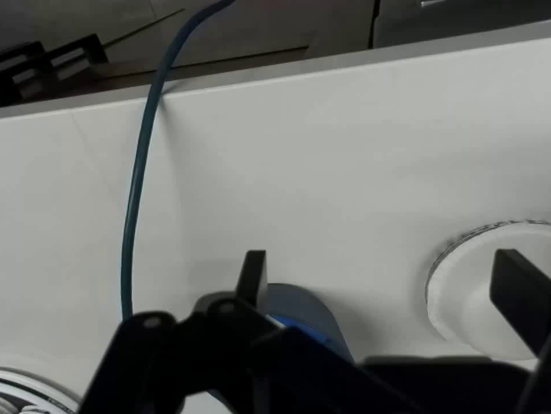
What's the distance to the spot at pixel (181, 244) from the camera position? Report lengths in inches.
~16.8in
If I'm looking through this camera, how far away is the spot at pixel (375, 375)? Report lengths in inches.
~3.4in
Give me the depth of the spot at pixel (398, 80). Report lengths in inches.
~11.5in
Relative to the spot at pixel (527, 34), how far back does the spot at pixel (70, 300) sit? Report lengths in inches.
~10.0in
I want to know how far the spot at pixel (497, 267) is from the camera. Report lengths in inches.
~6.0in
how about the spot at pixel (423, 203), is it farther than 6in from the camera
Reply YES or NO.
YES
